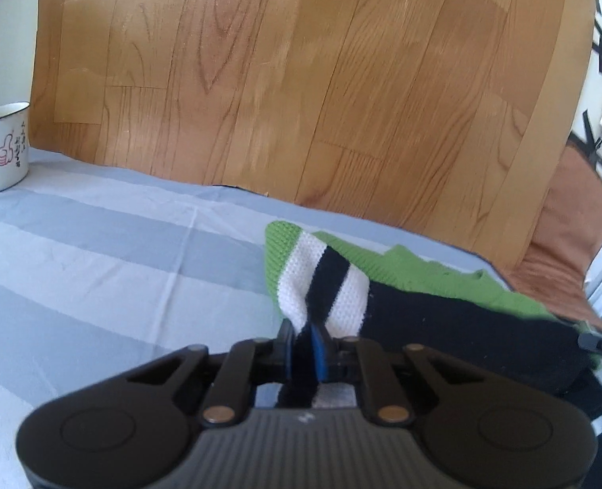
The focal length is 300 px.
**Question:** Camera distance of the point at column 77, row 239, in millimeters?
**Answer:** It's about 179 millimeters away.

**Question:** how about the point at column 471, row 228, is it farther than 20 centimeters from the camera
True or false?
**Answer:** true

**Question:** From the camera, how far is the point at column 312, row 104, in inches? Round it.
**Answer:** About 11 inches.

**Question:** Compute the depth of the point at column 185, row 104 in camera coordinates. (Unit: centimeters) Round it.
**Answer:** Roughly 28 centimeters from the viewpoint.

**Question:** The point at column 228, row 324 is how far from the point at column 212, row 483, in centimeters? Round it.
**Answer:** About 13 centimeters.

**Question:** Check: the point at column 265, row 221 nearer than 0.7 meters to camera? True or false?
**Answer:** true

